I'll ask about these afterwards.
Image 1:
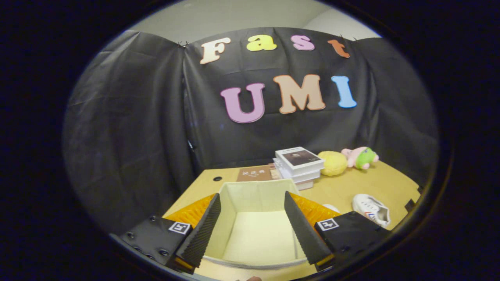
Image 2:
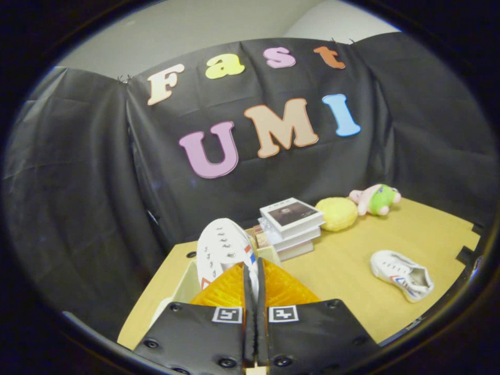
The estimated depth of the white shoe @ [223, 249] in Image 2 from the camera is 15.2 cm.
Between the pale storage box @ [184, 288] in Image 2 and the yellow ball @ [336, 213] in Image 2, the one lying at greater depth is the yellow ball.
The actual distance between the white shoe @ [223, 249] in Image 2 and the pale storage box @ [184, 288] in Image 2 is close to 22.3 cm.
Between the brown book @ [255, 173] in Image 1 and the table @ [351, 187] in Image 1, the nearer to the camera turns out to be the table.
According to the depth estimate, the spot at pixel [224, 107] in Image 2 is 87.3 cm from the camera.
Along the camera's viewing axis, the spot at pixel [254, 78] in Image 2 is 83.9 cm out.
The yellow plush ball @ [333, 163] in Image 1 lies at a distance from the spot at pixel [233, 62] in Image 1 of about 105.4 cm.
